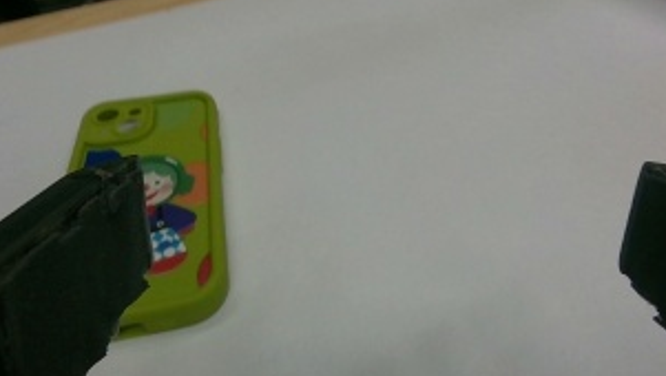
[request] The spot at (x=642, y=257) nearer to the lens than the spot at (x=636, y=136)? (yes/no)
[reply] yes
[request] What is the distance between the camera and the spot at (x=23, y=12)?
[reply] around 137.8 centimetres
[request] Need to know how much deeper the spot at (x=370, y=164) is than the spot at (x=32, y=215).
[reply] around 19.0 centimetres
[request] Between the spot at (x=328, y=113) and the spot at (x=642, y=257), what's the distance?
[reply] around 22.3 centimetres
